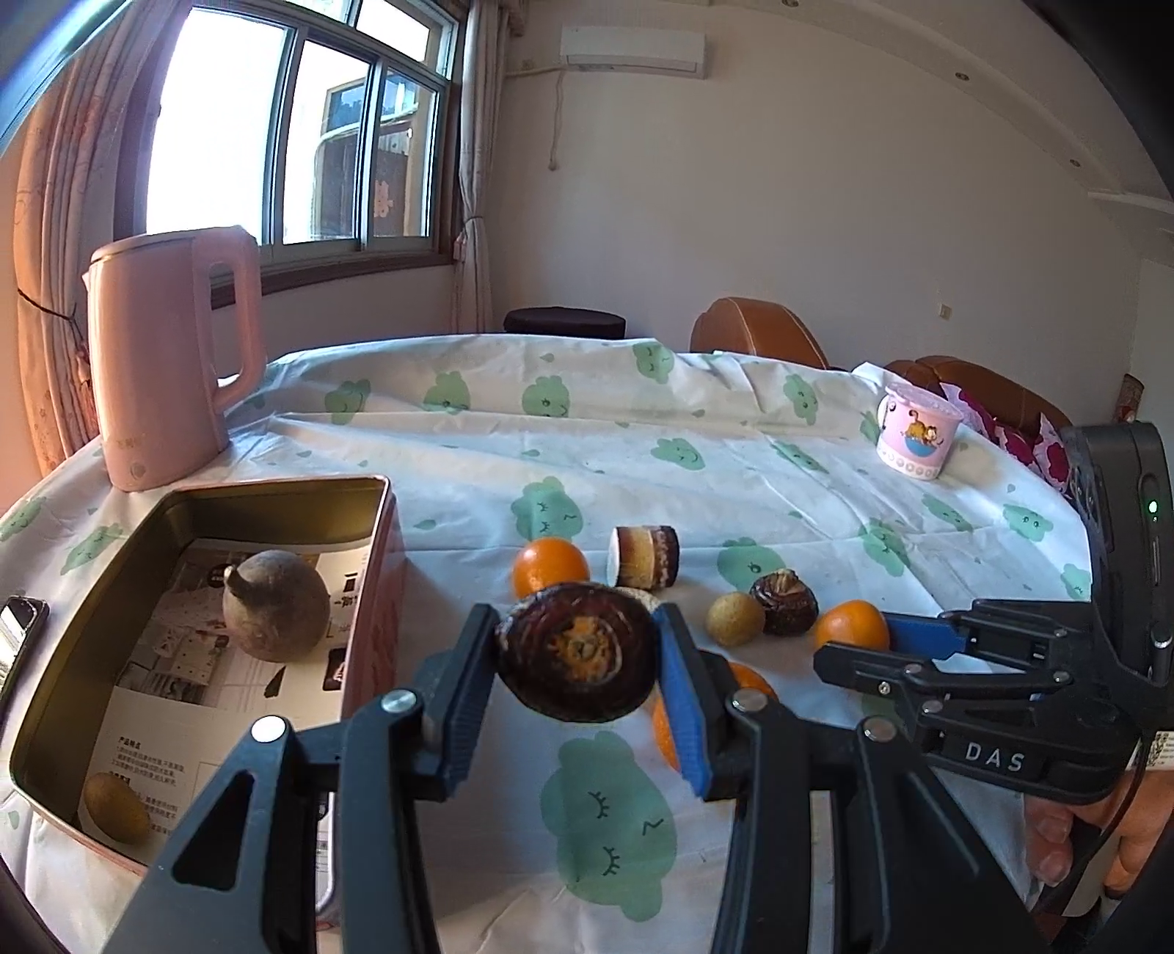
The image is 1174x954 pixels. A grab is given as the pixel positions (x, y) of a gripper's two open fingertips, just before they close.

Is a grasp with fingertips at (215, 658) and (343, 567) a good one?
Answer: Yes

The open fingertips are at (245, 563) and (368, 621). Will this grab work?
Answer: No

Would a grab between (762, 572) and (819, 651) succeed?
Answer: No

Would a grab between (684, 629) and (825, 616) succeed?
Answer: Yes

